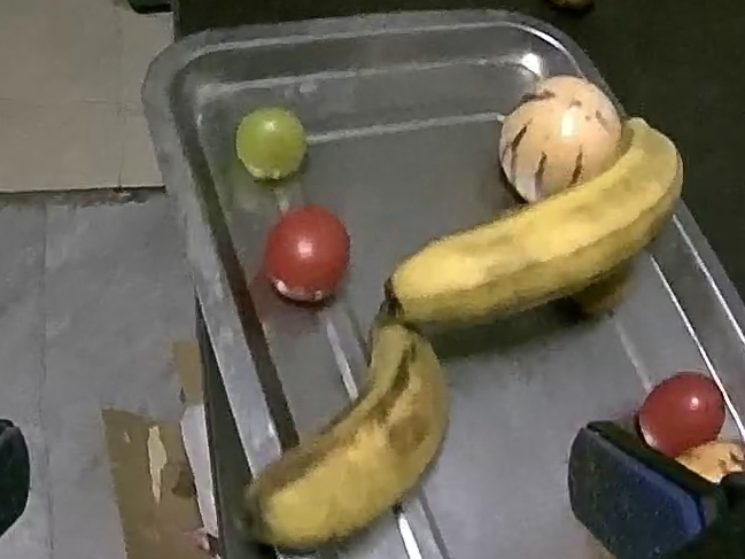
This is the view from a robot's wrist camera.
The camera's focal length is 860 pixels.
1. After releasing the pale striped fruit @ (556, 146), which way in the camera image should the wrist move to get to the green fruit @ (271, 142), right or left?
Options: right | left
left
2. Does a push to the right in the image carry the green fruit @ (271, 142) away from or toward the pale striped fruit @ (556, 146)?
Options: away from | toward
toward
